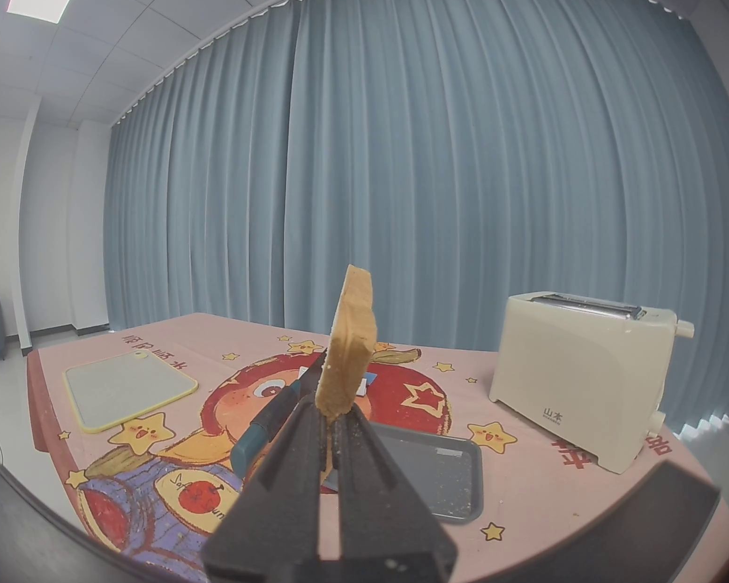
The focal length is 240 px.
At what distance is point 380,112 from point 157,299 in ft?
7.273

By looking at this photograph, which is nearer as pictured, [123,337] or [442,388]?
[442,388]

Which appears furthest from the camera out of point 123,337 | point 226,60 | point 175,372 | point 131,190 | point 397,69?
point 131,190

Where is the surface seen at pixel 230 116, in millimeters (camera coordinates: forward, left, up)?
(1178, 834, 1126)

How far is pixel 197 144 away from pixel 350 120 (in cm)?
116.7

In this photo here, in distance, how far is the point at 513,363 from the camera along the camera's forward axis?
31.2 centimetres

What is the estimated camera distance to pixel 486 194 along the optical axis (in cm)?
91.9

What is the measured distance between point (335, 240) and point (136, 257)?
85.42 inches

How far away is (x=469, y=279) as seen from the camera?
98.1 centimetres

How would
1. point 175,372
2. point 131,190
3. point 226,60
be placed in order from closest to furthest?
point 175,372, point 226,60, point 131,190

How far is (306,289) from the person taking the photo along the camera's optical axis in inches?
47.41

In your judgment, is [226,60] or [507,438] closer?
[507,438]

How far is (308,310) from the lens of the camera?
122.1cm

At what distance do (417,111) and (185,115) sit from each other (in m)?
1.774

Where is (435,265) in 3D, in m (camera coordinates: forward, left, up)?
(1.005, -0.296, 0.106)

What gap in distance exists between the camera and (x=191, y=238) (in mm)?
1422

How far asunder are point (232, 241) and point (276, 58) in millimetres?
1193

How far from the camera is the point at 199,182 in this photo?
4.366 feet

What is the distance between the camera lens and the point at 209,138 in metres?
1.244

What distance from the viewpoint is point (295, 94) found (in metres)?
1.023

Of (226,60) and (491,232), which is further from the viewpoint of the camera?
(226,60)

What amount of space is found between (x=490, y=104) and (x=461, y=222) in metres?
0.561

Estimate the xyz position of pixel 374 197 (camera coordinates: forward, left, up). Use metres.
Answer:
(1.033, -0.050, 0.413)
